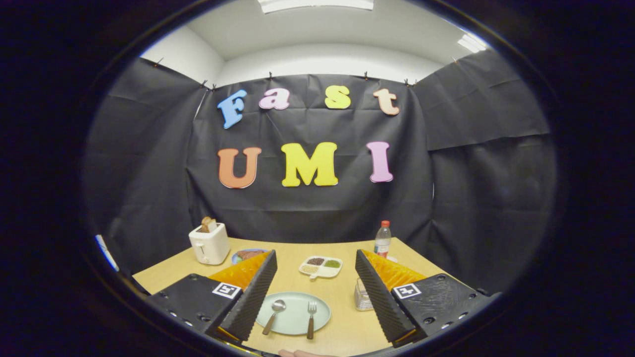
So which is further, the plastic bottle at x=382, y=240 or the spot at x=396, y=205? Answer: the spot at x=396, y=205
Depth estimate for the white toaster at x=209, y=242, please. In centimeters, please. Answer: 44.5 centimeters
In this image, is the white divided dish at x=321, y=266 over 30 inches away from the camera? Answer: no
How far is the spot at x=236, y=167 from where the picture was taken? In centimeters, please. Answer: 96.9 centimeters
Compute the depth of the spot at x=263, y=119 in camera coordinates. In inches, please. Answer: 39.7 inches
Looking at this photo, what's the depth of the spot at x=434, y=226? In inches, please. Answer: 32.5 inches
